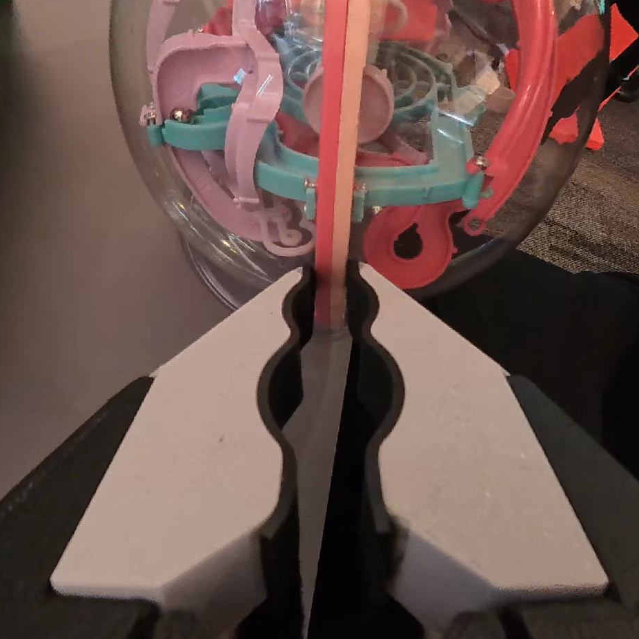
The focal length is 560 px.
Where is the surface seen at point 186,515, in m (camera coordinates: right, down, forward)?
(-0.017, 0.025, 0.071)

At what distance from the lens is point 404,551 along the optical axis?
6.8 centimetres

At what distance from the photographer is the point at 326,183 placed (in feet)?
0.39

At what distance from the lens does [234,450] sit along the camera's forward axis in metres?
0.08

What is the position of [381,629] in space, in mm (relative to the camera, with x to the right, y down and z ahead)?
(26, 123, 217)

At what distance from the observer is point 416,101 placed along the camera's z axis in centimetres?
12.9

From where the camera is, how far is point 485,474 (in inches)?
2.98

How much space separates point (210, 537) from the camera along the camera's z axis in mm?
68

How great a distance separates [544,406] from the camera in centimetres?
8.7

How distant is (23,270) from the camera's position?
223mm

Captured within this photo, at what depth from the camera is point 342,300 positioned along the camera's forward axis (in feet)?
0.45
